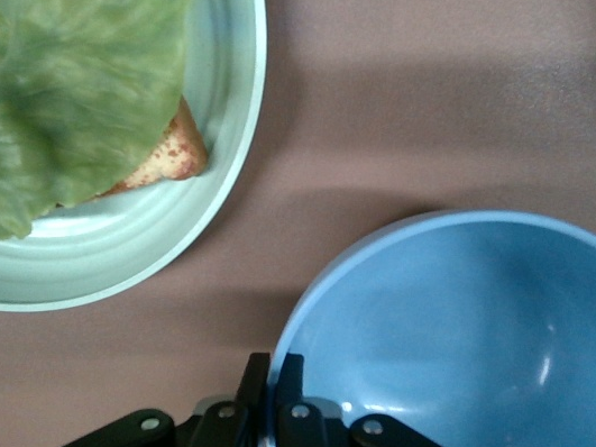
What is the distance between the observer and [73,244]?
18.2cm

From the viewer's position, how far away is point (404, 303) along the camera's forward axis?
180mm

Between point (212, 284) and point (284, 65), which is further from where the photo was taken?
point (212, 284)

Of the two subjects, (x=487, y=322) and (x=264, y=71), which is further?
(x=487, y=322)

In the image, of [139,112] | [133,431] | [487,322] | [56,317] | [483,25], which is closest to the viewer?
[133,431]

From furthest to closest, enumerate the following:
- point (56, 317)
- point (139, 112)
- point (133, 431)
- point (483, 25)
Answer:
point (56, 317) → point (483, 25) → point (139, 112) → point (133, 431)

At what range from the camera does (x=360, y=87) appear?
165 mm

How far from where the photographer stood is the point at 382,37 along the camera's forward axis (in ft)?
0.525

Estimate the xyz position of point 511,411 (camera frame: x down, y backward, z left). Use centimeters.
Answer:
(7.7, -17.4, -8.7)

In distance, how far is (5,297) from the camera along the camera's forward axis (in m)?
0.171

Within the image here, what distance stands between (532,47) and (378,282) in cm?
10.4

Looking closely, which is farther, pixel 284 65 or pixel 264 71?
pixel 284 65

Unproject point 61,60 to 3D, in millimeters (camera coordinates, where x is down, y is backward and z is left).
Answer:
(-50, -134, 73)

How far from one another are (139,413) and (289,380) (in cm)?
4.7

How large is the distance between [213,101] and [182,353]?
116 mm

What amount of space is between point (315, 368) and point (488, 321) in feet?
0.244

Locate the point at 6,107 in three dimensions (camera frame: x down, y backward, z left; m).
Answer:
(-0.035, -0.132, 0.088)

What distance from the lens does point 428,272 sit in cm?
17.4

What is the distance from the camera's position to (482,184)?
0.174 metres

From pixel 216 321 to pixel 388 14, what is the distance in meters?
0.145

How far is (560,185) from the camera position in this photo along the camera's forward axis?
0.172 meters

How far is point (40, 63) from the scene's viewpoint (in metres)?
0.135

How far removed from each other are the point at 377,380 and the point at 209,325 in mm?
79
